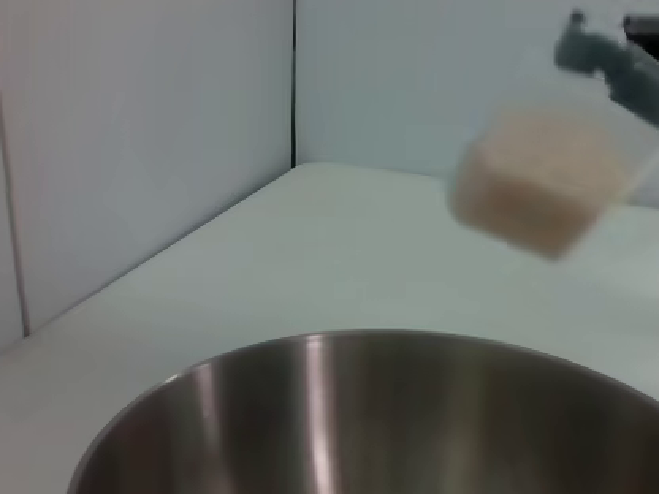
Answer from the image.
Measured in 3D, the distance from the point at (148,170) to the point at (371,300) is 18.3 centimetres.
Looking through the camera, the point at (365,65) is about 86.2 centimetres away.
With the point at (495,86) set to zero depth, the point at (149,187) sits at -14.6 centimetres.
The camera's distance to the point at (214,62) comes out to 74.1 centimetres.
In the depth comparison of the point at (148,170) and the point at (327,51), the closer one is the point at (148,170).
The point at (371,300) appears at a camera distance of 63.4 centimetres.
